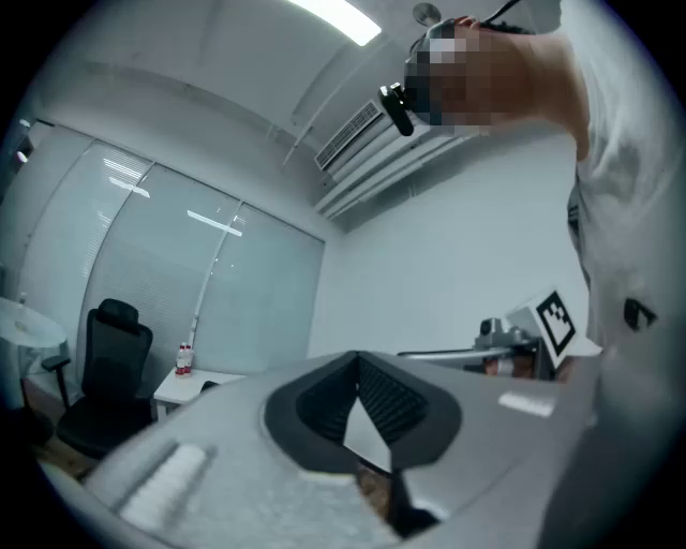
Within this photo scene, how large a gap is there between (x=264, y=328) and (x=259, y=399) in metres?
1.566

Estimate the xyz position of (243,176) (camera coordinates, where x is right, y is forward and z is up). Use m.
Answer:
(-1.120, 1.435, 1.066)

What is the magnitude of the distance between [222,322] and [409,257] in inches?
66.09

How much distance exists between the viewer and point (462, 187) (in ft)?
3.656

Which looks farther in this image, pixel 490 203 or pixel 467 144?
pixel 467 144

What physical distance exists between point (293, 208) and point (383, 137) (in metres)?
1.230

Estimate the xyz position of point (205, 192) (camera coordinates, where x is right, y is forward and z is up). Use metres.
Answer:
(-1.358, 1.164, 0.784)

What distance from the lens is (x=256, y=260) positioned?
1.440 m

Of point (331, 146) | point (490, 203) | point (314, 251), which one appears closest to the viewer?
point (490, 203)

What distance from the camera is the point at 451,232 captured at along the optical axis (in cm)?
109.3

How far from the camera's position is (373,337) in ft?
4.258

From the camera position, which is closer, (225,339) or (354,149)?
(225,339)

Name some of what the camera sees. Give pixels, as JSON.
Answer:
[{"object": "black chair", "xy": [108, 369]}]

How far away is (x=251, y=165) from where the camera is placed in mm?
1499

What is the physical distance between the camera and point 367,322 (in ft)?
4.621

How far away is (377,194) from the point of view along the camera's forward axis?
1.976 m

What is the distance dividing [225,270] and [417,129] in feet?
6.667

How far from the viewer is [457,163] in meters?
1.207
